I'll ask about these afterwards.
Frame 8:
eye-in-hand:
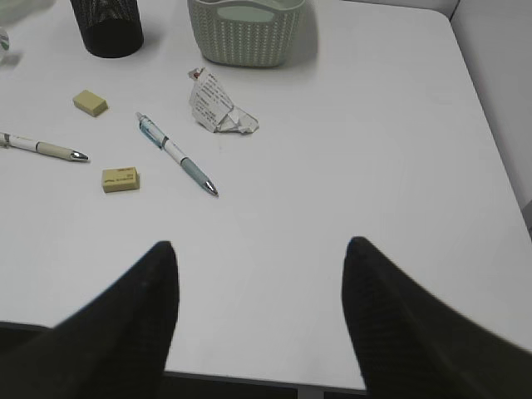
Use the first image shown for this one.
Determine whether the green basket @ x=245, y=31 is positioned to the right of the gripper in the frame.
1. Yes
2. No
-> 2
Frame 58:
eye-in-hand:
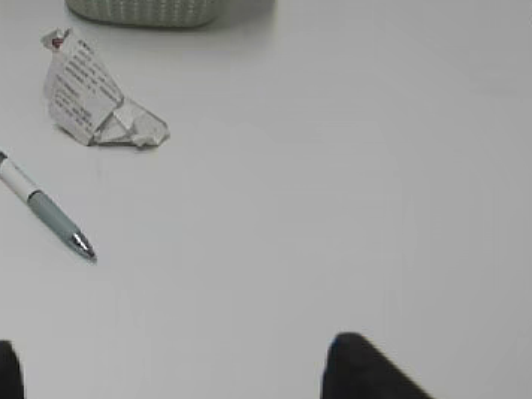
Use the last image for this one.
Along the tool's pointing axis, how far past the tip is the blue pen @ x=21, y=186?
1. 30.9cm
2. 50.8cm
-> 1
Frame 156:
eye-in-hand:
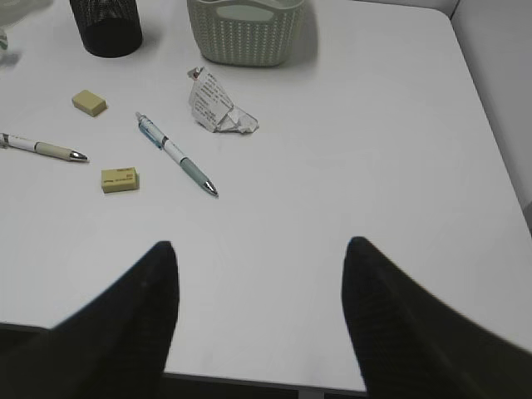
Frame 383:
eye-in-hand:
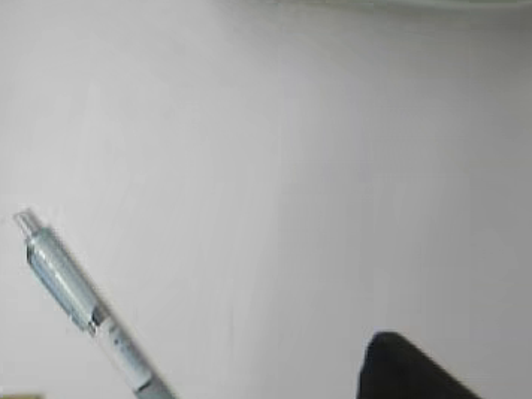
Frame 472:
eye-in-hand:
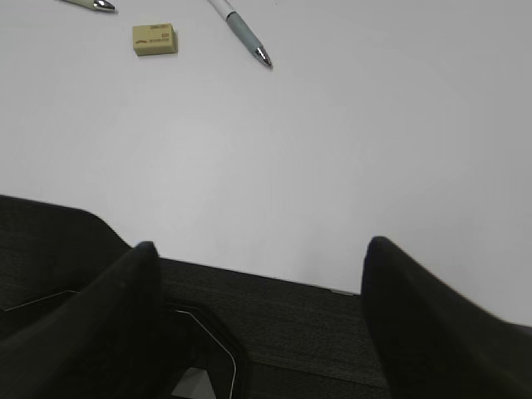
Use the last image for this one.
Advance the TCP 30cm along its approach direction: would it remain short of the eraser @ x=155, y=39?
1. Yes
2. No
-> 2
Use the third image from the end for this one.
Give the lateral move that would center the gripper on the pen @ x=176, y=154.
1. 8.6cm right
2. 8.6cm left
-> 2
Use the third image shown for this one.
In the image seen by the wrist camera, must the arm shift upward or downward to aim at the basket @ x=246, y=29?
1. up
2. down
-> 1
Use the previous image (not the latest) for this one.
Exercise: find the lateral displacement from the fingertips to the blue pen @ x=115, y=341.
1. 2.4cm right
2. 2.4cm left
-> 2
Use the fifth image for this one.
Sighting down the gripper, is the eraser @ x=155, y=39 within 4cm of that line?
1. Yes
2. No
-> 2
